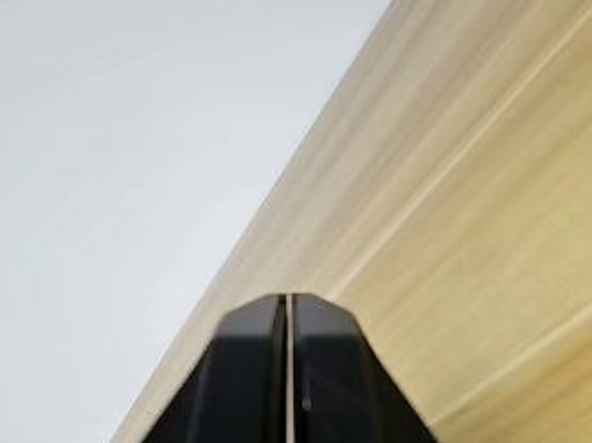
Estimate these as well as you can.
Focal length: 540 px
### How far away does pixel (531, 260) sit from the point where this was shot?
14.8 cm

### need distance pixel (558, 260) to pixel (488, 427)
4.4 cm

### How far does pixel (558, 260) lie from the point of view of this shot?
14.0 cm

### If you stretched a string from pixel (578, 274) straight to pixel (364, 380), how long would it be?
8.4 cm

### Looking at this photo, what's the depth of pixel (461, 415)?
13.9 cm

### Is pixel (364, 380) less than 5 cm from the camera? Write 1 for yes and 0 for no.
0

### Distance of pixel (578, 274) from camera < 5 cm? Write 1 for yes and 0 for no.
0

